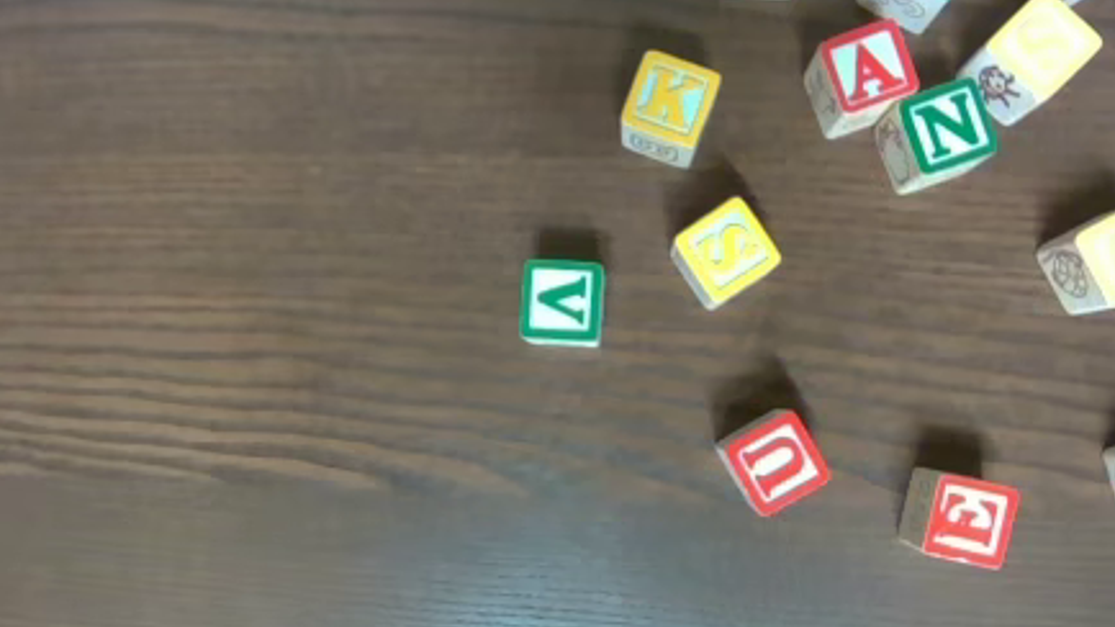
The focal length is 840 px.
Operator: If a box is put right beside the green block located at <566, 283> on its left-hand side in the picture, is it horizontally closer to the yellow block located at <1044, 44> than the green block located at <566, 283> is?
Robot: no
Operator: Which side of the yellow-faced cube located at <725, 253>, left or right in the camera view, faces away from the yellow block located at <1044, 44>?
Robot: left
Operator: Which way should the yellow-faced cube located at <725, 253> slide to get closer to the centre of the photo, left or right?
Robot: left
